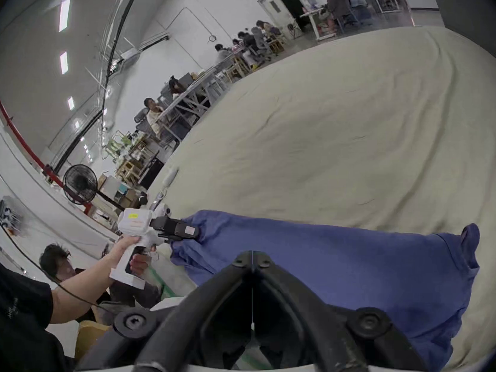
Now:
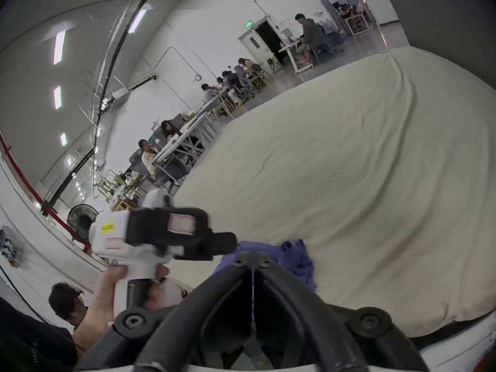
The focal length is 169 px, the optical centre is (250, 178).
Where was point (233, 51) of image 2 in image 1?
[252, 14]
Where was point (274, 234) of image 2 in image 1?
[271, 205]
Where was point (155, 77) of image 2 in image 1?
[168, 38]
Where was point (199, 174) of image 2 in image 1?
[199, 131]
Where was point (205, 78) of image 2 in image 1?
[220, 39]
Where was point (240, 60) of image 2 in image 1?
[258, 23]
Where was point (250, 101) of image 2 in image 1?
[266, 63]
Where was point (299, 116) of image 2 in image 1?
[316, 71]
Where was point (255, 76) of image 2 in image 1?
[274, 40]
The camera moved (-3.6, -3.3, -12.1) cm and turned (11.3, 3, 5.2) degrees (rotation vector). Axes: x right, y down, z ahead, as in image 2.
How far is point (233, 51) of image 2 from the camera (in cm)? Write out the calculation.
Match in image 1: (252, 14)
Lens distortion: too large to triangulate
Depth: about 571.3 cm
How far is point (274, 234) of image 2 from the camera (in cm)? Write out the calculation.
Match in image 1: (271, 205)
Lens distortion: small
Corrected for the turn = (271, 205) rotated by (-11.3, -3, -5.2) degrees = (267, 239)
Parallax in x = 267 - 274 = -7 px, too small to triangulate
Depth: about 43.6 cm
